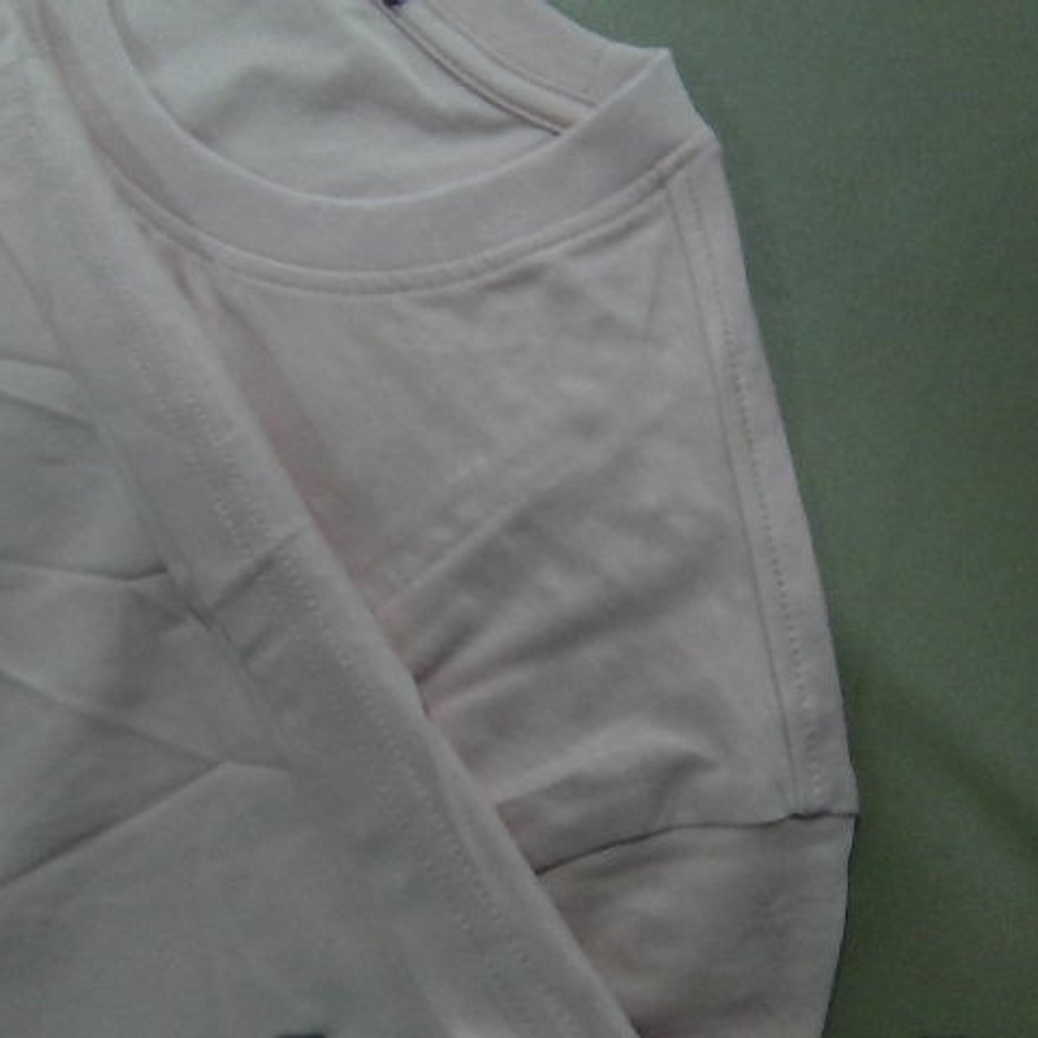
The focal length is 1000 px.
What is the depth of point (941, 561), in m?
0.187
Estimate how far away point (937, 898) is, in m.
0.179
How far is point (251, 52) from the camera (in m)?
0.216
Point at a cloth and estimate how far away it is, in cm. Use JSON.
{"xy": [336, 654], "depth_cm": 19.4}
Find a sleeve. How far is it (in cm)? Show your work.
Position in the image: (613, 643)
Edge pixels: (411, 672), (817, 577)
Span in pixels = √((817 − 411)² + (672 − 577)²) = 417 px
Real span ≈ 8.0 cm
Distance from the camera = focal length × real span / span in pixels = 1000 × 8.0 / 417 = 19.2 cm
